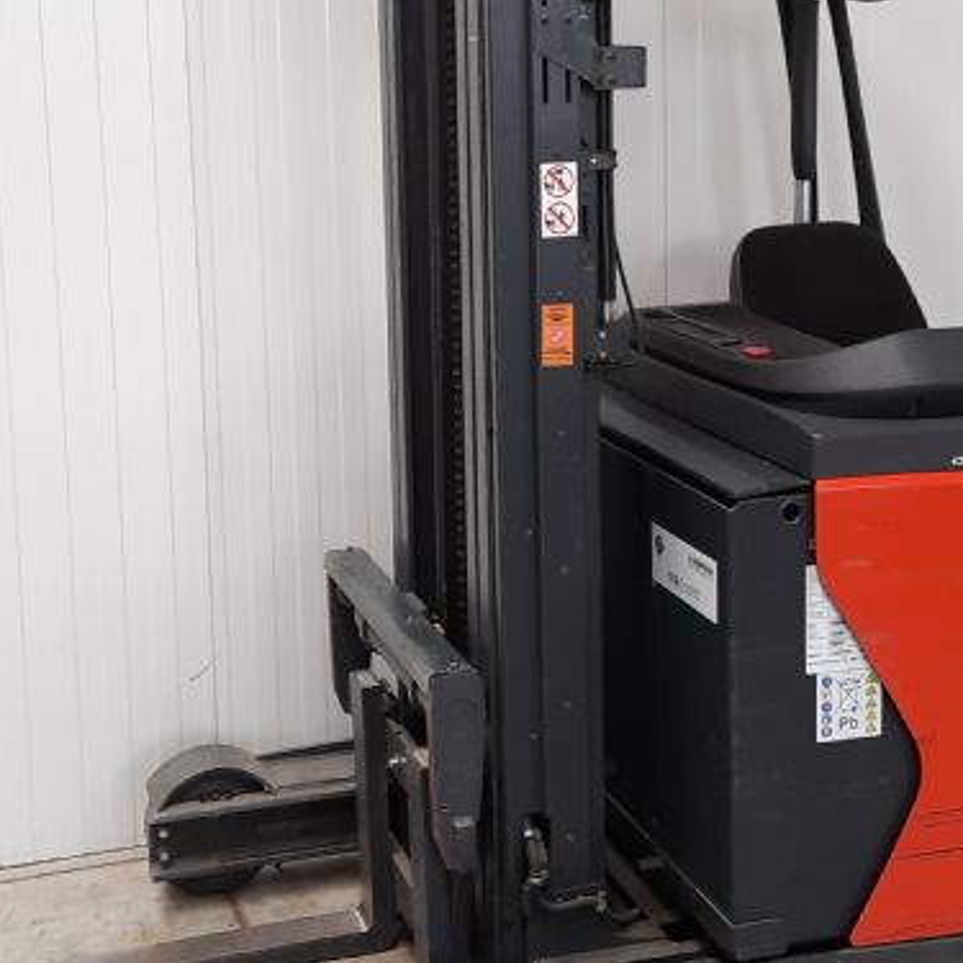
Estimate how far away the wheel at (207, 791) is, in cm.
403.2
